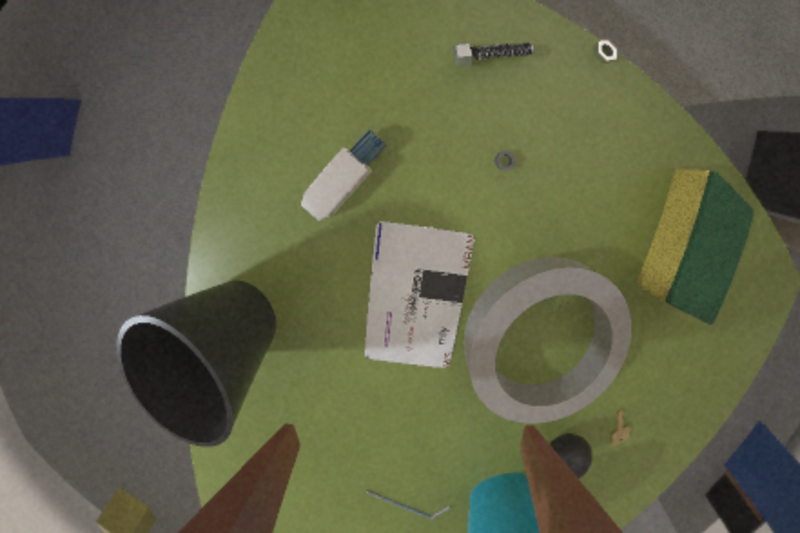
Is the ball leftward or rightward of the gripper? Right.
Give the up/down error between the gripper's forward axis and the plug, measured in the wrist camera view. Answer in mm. Up: 113 millimeters.
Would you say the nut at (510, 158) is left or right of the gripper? Right.
